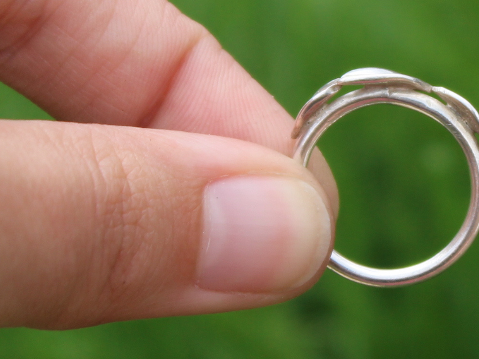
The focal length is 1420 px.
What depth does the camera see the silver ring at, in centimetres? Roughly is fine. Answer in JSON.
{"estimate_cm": 14}

